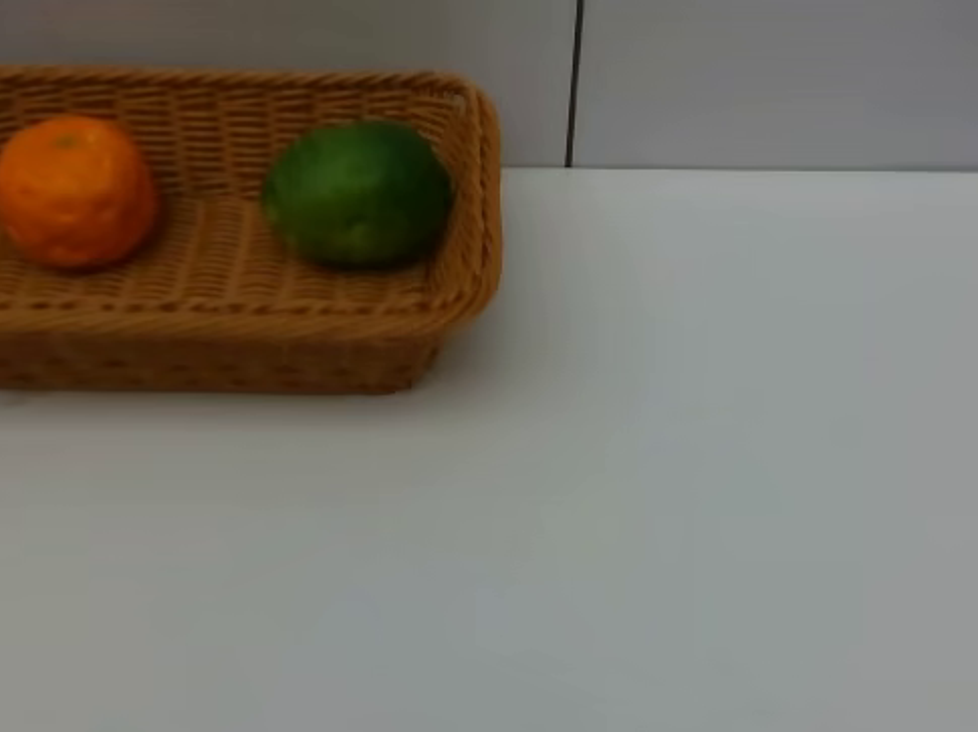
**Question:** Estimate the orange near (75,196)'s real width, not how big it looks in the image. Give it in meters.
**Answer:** 0.070 meters

